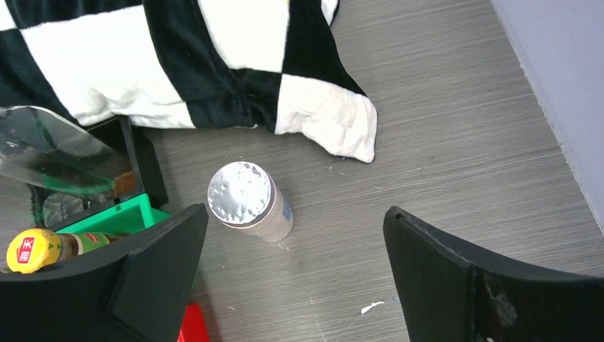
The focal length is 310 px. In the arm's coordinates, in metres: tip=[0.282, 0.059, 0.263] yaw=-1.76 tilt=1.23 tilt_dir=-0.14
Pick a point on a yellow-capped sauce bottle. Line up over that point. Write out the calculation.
Yellow-capped sauce bottle: pixel (40, 247)
Going straight down, the gripper lands at: (320, 258)
Error right in the picture ≈ -0.191 m
Error up in the picture ≈ -0.008 m (measured parallel to the ground, though from here the point appears above the landing spot)
Picture right, in the arm's axes = (cos(yaw), sin(yaw)) = (cos(-1.76), sin(-1.76)) = (-0.188, -0.982)
Picture up, in the arm's axes = (-sin(yaw), cos(yaw)) = (0.982, -0.188)
Move = error right × picture right + error up × picture up = -0.191 × (-0.188, -0.982) + (-0.008) × (0.982, -0.188) = (0.028, 0.189) m
Target = tip + move = (0.282, 0.059) + (0.028, 0.189) = (0.310, 0.248) m
Length of the move = √(0.028² + 0.189²) = 0.191 m
Already lined up (within 0.02 m)? 0.191 ≥ 0.02, so no
